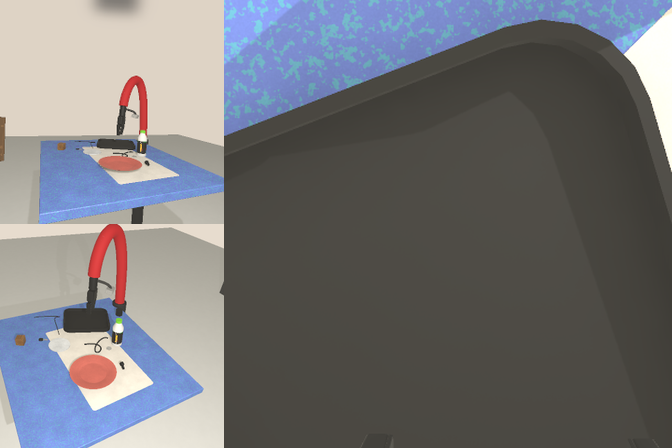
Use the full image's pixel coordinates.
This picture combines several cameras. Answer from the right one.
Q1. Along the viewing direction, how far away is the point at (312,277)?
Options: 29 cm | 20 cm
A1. 20 cm

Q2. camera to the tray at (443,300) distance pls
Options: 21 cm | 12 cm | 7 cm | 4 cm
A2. 21 cm

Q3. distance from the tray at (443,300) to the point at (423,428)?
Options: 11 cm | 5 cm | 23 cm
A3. 5 cm

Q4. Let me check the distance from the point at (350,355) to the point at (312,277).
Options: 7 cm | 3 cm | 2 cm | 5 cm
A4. 3 cm

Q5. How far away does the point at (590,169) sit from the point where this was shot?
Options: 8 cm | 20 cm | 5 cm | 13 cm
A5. 20 cm

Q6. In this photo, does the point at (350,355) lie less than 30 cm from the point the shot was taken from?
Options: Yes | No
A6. Yes

